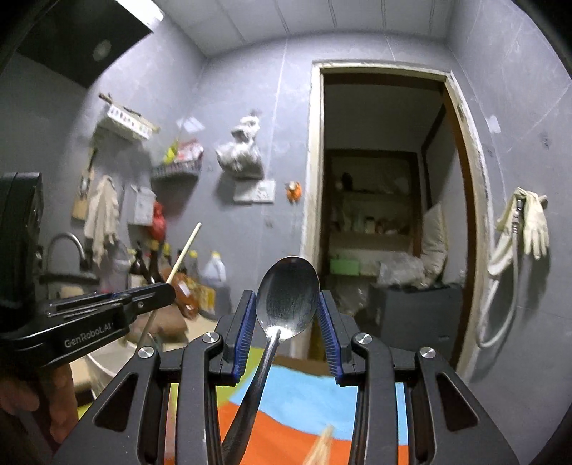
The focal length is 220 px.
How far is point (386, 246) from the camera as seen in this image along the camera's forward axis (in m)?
1.895

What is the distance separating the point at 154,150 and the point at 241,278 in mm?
783

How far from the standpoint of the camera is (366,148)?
6.501 ft

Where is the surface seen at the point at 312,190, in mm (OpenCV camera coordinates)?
(109, -182, 803)

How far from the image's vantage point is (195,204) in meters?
0.938

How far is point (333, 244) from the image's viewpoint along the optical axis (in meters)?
2.039

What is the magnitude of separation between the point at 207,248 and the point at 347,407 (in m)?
0.783

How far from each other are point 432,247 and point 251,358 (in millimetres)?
1509

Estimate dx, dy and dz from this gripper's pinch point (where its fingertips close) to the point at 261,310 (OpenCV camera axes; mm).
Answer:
(-15, 8, 2)

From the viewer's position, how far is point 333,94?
132.6 centimetres

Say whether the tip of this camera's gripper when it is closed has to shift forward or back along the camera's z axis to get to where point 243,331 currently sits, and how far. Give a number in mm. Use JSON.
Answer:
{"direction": "back", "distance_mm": 36}

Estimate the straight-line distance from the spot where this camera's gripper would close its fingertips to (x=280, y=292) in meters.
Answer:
0.008

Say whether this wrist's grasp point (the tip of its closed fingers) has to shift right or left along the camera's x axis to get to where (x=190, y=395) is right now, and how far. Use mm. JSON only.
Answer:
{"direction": "left", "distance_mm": 30}

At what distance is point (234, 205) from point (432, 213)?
1418mm

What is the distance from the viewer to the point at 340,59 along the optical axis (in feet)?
2.704

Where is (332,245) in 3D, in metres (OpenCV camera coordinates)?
(0.456, 0.064, 2.040)

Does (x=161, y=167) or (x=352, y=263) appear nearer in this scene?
(x=161, y=167)

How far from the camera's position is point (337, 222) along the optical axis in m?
2.029

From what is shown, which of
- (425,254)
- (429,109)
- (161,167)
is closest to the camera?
(161,167)

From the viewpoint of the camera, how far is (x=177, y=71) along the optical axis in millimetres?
904

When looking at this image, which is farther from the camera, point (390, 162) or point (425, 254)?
point (390, 162)

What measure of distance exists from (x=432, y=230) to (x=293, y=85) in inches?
53.40

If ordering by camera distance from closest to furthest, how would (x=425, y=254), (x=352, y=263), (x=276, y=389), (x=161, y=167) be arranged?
(x=276, y=389) → (x=161, y=167) → (x=425, y=254) → (x=352, y=263)

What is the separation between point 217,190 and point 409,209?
1.748 meters

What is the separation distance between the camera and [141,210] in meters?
0.815

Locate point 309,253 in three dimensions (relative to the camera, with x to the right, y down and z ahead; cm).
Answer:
(9.0, 5.1, 78.7)

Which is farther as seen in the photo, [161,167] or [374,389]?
[161,167]
